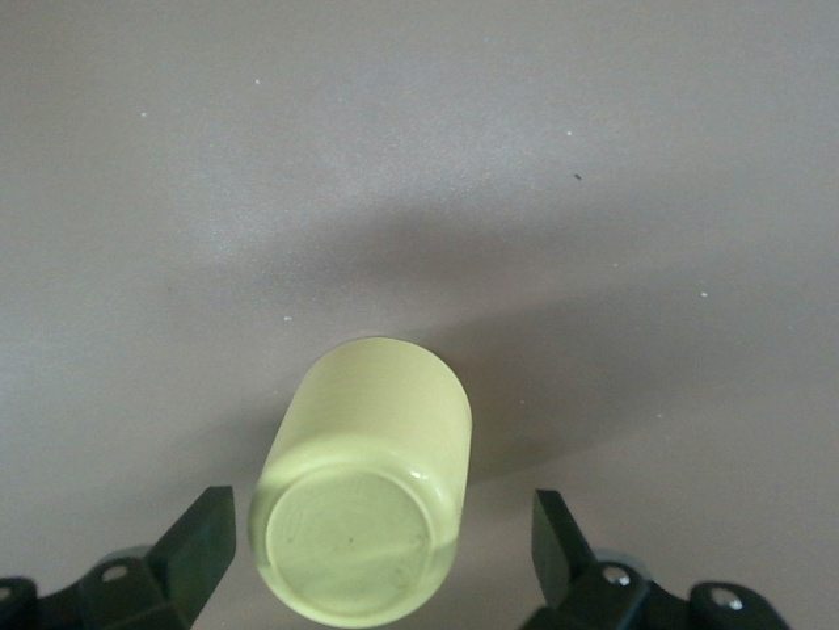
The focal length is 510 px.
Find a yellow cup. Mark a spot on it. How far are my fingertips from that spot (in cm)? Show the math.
Where the fingertips would meet: at (389, 501), depth ≈ 16.4 cm
Yellow cup: at (357, 508), depth ≈ 12.9 cm
Ahead = object depth − fingertip depth = 12.9 − 16.4 = -3.5 cm
Right of the fingertips ≈ -0.6 cm
Down from the fingertips ≈ -1.1 cm
Straight-line distance = √(ahead² + right² + down²) = √((-3.5)² + (-0.6)² + (-1.1)²) = 3.7 cm
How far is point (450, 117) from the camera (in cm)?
19.2
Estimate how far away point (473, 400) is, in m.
0.210
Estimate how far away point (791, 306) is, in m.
0.201
